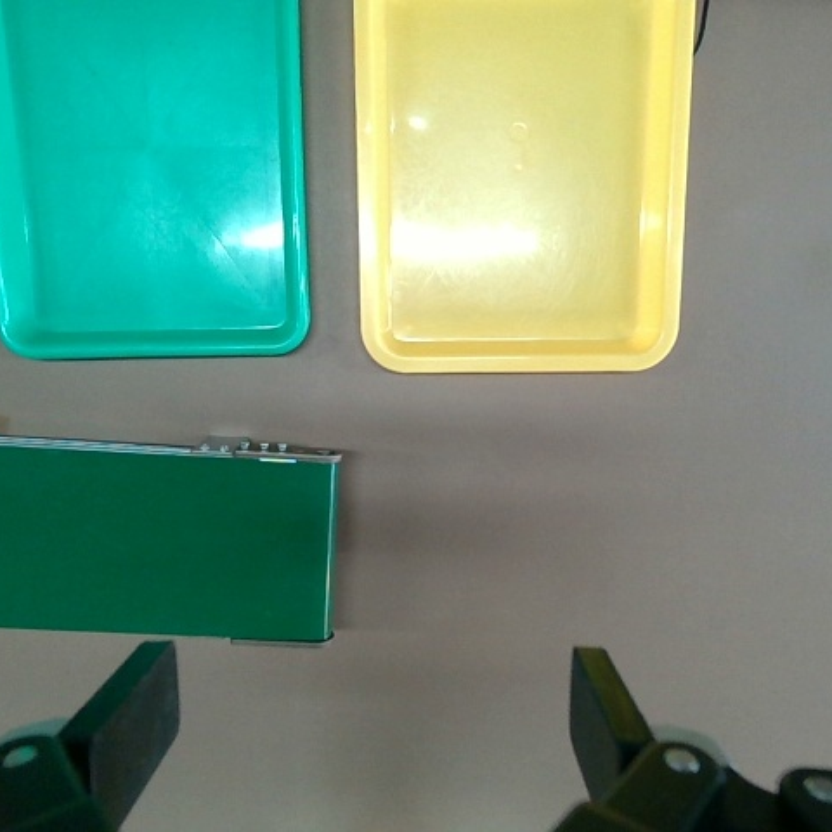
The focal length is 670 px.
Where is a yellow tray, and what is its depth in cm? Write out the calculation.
Position in the image: (522, 122)
Endpoints: (359, 186), (683, 186)
Apparent span = 683 - 359 = 324 px
Real span ~ 26.4 cm
Depth = focal length * real span / apparent span = 670 * 26.4 / 324 = 54.6 cm
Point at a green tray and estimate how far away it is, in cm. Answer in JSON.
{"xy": [137, 122], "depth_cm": 53.7}
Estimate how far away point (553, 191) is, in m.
0.559
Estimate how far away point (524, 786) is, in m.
0.647
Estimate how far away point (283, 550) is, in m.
0.530
